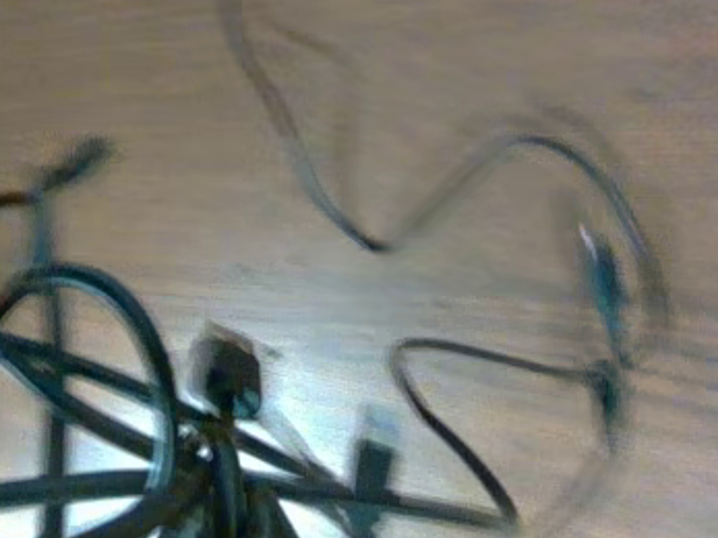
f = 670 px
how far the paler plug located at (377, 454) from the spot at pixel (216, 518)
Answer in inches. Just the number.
11.5

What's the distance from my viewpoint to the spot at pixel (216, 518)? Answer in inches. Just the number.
3.1

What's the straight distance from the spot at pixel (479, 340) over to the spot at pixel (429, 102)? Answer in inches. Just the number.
4.4

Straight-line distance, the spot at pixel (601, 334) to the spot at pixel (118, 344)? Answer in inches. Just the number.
11.5

